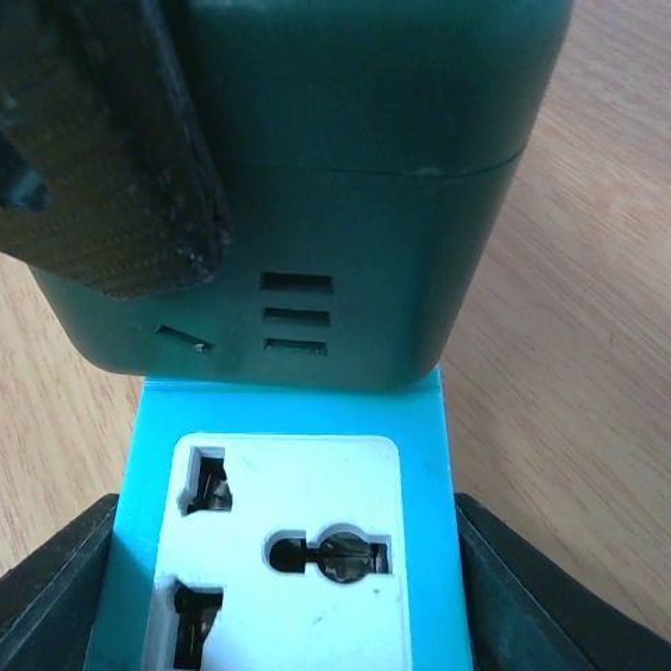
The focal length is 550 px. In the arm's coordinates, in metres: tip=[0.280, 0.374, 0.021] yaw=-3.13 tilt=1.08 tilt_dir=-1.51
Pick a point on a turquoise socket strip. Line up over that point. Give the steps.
Turquoise socket strip: pixel (176, 411)
Where the gripper would land: (283, 526)
Error right in the picture ≈ -0.015 m
Error up in the picture ≈ 0.012 m
Picture right, in the arm's axes = (cos(yaw), sin(yaw)) = (cos(-3.13), sin(-3.13)) = (-1.000, -0.012)
Picture up, in the arm's axes = (-sin(yaw), cos(yaw)) = (0.012, -1.000)
Move = error right * picture right + error up * picture up = -0.015 * (-1.000, -0.012) + 0.012 * (0.012, -1.000) = (0.015, -0.012) m
Target = tip + move = (0.280, 0.374) + (0.015, -0.012) = (0.295, 0.362) m
Distance to move = sqrt(0.015^2 + (-0.012)^2) = 0.019 m
Lined up before moving (within 0.02 m)? 0.019 < 0.02, so yes
